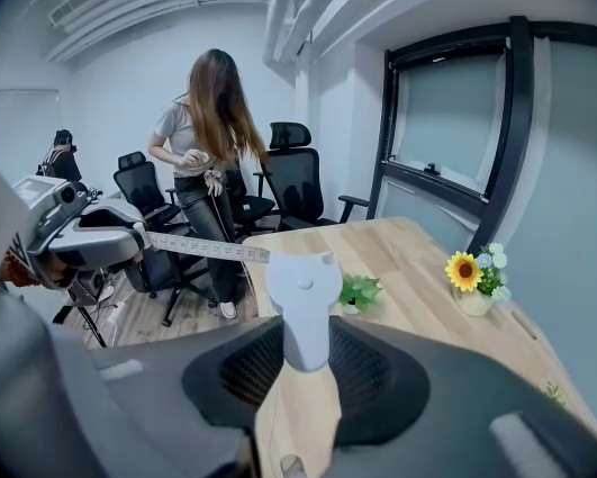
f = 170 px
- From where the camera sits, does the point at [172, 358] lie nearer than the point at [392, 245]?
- yes
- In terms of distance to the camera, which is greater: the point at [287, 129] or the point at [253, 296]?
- I'd go with the point at [253, 296].
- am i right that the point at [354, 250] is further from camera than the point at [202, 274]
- no
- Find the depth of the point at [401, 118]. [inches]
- That's 37.4 inches.
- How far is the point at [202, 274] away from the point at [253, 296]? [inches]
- Approximately 23.1 inches.
